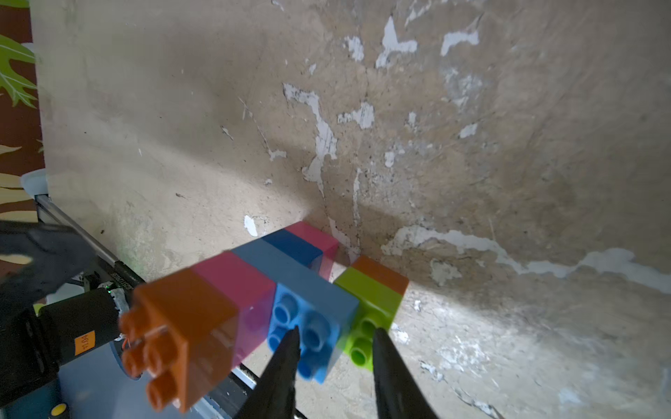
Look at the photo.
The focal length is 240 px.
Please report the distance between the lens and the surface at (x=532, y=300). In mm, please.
It's 111 mm away.
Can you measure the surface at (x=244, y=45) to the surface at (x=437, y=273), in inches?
They're about 7.5 in apart.
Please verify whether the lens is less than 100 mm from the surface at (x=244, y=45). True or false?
False
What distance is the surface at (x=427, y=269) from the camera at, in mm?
131 mm, roughly.
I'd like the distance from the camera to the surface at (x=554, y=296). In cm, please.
10.7 cm from the camera.
